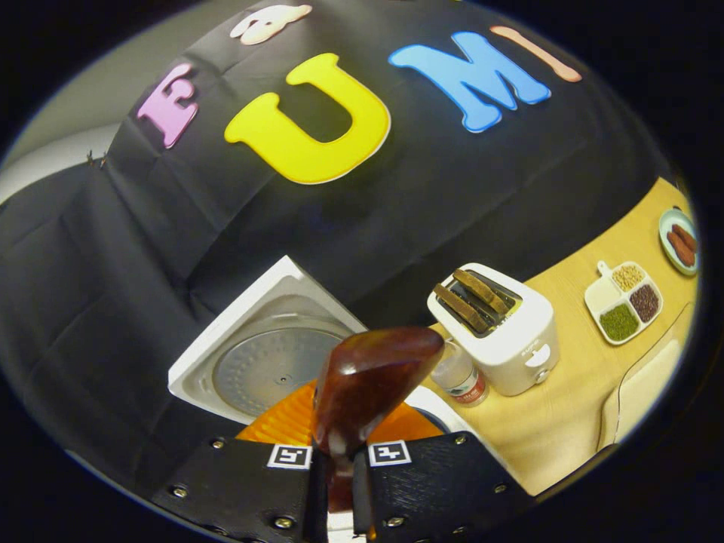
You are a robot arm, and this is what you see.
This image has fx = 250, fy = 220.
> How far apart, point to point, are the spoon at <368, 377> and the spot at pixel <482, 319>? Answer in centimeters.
28.4
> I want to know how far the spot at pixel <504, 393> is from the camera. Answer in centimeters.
29.7
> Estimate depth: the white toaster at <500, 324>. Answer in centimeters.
26.8
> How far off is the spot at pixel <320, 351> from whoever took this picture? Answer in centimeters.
22.8
